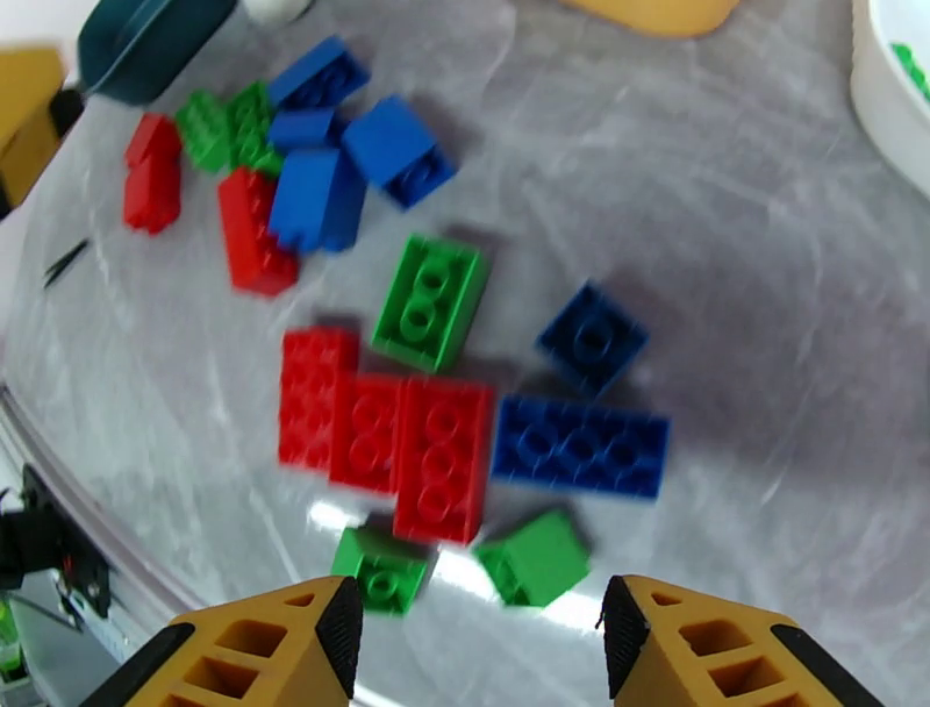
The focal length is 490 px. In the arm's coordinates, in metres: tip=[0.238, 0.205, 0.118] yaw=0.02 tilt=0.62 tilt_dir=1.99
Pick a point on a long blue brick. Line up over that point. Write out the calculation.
Long blue brick: pixel (579, 448)
Going straight down, the gripper lands at: (554, 496)
Offset right in the picture ≈ 0.011 m
Offset up in the picture ≈ 0.023 m
Picture right, in the arm's axes = (cos(yaw), sin(yaw)) = (cos(0.02), sin(0.02)) = (1.000, 0.020)
Picture up, in the arm's axes = (-sin(yaw), cos(yaw)) = (-0.020, 1.000)
Move = offset right × picture right + offset up × picture up = 0.011 × (1.000, 0.020) + 0.023 × (-0.020, 1.000) = (0.011, 0.023) m
Target = tip + move = (0.238, 0.205) + (0.011, 0.023) = (0.249, 0.228) m
Distance to move = √(0.011² + 0.023²) = 0.025 m
Already lined up (within 0.02 m)? 0.025 ≥ 0.02, so no
